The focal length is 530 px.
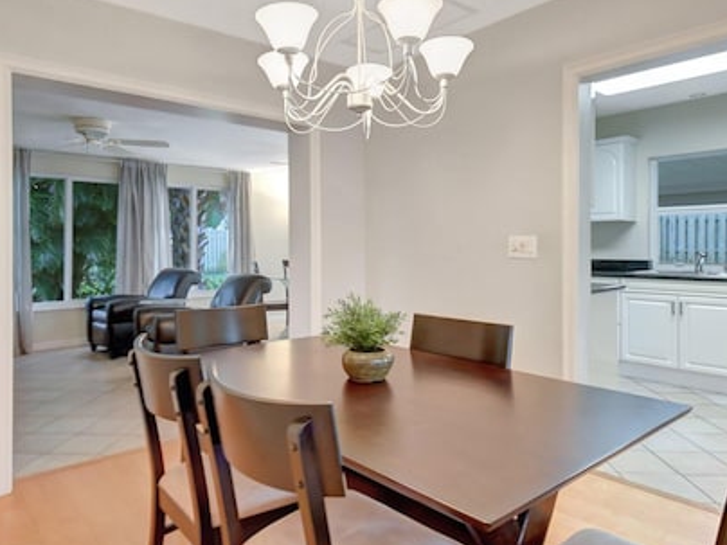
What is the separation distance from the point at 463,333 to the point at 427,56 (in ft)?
3.39

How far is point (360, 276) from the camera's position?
388cm

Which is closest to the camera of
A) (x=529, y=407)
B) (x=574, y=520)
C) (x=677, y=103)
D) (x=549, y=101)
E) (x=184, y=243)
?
(x=529, y=407)

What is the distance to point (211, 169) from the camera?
25.4 ft

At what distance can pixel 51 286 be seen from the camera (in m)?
6.21

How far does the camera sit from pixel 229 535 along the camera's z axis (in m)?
1.27

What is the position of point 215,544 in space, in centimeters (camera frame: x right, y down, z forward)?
(-40, 72, 144)

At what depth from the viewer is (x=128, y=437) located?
3.24 m

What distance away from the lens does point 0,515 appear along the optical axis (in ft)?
7.61

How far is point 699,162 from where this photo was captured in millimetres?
5094

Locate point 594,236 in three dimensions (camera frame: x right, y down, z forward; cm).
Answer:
(241, -39, 561)

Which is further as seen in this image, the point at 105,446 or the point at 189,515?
the point at 105,446

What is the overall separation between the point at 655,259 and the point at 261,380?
15.7 feet

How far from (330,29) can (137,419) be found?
9.26 ft

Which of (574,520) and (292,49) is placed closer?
(292,49)

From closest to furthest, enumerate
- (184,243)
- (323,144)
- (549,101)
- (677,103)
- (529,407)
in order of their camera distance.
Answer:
(529,407), (549,101), (323,144), (677,103), (184,243)

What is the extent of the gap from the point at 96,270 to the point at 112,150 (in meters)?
1.57

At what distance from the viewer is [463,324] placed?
208cm

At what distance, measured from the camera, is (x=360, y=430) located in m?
1.25

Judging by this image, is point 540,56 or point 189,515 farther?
point 540,56

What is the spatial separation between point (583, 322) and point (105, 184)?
598 centimetres

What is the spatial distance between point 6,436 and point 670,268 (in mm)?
5402

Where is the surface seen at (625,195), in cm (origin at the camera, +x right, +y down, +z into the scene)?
(249, -75, 510)
